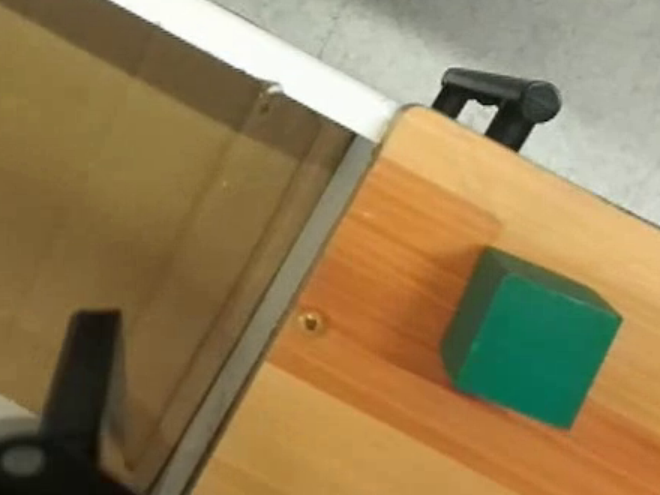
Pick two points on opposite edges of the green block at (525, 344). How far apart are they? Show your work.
True size ≈ 3.4 cm
Edges: (499, 404), (557, 273)
Apparent size = √((557 − 499)² + (404 − 273)²) = 143 px
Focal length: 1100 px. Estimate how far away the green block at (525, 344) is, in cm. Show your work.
Depth = focal length × true size ÷ apparent size = 1100 × 3.4 ÷ 143 = 26.2 cm
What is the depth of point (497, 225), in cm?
27.6
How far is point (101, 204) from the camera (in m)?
0.374
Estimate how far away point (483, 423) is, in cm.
28.2
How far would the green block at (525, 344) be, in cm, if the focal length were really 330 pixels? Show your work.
Depth = focal length × true size ÷ apparent size = 330 × 3.4 ÷ 143 = 7.8 cm
